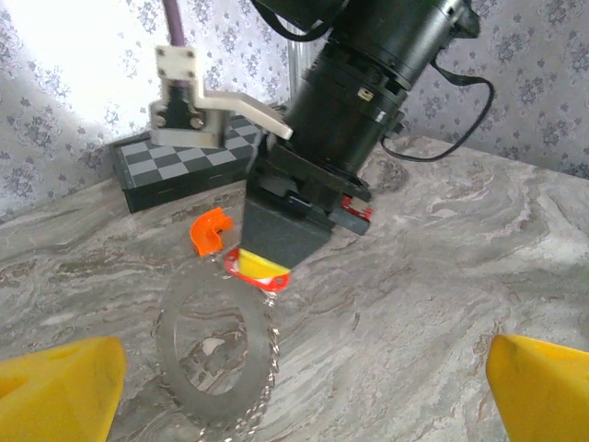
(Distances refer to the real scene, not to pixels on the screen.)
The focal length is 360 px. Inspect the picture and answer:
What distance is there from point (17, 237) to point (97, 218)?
107 millimetres

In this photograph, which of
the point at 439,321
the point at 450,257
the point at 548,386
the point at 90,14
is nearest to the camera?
the point at 548,386

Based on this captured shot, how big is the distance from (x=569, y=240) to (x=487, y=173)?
17.8 cm

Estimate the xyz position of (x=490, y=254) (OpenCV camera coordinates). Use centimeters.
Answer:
(23.9, 4.1, 44.7)

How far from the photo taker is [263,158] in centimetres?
20.2

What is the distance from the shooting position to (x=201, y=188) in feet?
1.90

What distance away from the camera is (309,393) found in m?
0.32

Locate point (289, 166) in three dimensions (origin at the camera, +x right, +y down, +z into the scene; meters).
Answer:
(-0.005, -0.027, 0.176)

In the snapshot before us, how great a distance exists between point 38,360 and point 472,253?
463 millimetres

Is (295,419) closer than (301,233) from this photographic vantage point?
No

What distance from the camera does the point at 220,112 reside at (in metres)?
0.19

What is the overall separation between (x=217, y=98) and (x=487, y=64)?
26.15 inches

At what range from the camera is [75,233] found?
1.674 ft

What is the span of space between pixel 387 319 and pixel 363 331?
0.099ft

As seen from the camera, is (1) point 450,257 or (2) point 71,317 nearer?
(2) point 71,317

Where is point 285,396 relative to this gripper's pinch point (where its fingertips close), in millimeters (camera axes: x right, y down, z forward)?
(-13, 118, 222)

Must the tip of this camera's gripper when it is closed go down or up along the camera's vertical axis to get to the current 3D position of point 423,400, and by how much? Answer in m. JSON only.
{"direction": "down", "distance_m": 0.118}

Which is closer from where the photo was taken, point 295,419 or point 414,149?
point 295,419

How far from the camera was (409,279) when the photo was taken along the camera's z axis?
419 millimetres

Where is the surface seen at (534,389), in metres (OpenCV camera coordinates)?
(0.050, 0.036, 0.076)

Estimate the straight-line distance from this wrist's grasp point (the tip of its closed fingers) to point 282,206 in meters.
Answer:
0.13

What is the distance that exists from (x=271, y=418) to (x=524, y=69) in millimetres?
691

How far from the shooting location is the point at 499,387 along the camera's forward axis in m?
0.09

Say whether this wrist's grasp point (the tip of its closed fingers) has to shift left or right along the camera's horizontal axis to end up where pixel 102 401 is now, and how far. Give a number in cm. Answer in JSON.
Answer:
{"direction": "left", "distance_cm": 4.8}

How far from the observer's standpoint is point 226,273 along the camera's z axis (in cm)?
25.7

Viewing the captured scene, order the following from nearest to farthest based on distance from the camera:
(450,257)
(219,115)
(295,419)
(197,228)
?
1. (219,115)
2. (295,419)
3. (450,257)
4. (197,228)

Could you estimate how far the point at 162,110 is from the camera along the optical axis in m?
0.18
